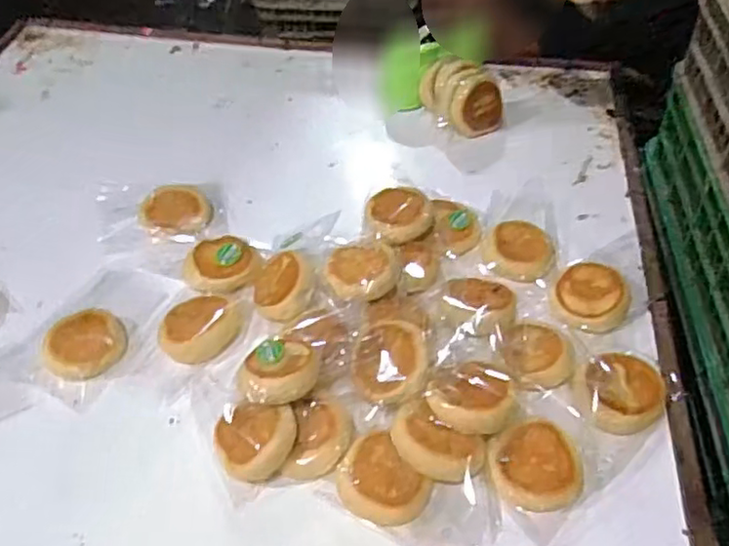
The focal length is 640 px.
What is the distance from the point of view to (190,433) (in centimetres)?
73.3

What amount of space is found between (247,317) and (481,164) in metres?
0.462

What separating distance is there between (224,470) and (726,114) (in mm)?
669

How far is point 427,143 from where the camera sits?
1058 mm

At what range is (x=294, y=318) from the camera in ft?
2.645

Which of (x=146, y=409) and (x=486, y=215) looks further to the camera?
(x=486, y=215)

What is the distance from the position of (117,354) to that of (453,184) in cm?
55.7

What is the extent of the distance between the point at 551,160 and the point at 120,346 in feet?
2.246

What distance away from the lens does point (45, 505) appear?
684 millimetres

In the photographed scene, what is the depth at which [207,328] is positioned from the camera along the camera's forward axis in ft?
2.650

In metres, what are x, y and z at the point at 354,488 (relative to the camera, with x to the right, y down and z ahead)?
(-0.010, 0.217, 0.648)

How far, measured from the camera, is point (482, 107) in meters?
1.034

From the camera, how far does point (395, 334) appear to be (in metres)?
0.738

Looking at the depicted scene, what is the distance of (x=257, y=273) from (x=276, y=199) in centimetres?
19.6

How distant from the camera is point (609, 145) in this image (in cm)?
101.7

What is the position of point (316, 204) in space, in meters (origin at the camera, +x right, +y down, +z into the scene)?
(-0.072, -0.104, 0.975)

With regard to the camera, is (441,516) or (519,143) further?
(519,143)

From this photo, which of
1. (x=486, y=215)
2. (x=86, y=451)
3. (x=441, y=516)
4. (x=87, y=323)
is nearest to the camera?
(x=441, y=516)

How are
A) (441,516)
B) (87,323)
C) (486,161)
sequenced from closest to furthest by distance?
(441,516)
(87,323)
(486,161)

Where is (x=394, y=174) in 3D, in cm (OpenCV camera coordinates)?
(4.8, -15.7, 102.0)

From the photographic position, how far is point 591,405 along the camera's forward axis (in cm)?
68.8

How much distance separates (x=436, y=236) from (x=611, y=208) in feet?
0.877
